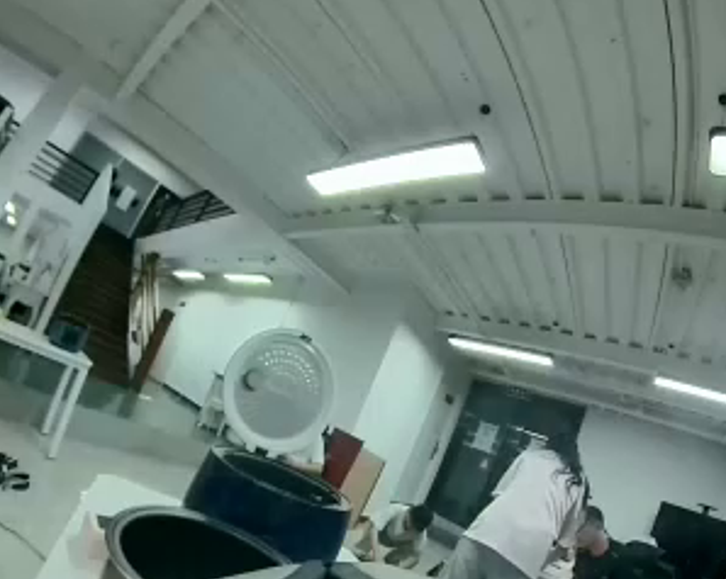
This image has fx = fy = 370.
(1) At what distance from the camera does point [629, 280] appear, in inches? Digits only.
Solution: 102.3
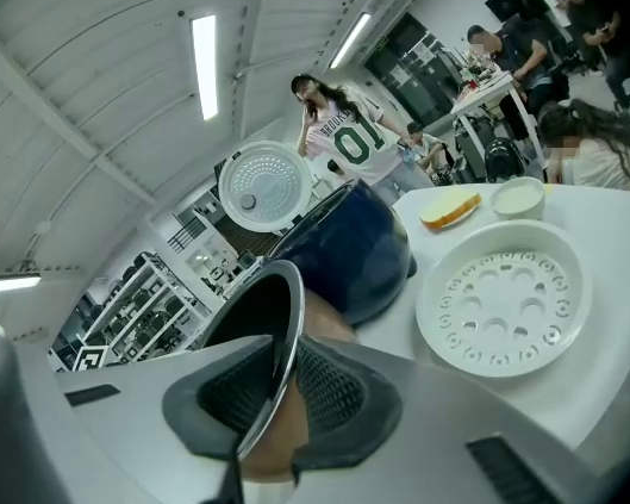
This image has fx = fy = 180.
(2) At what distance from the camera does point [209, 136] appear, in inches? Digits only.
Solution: 93.8
